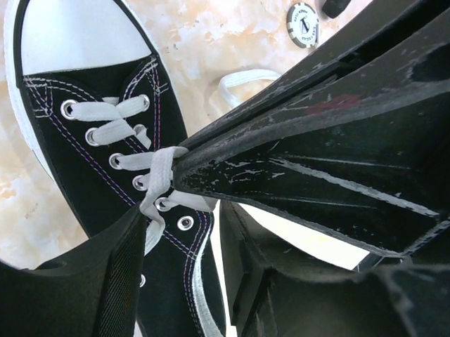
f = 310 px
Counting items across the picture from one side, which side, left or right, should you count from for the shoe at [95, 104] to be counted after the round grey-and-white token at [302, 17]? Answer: right
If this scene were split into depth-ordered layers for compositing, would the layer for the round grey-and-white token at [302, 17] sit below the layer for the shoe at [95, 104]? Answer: yes
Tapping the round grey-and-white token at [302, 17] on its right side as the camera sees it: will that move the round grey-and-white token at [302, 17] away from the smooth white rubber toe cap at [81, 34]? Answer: no
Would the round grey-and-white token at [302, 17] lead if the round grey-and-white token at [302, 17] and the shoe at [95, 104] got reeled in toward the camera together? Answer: no
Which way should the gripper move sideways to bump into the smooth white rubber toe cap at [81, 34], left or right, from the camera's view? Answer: left
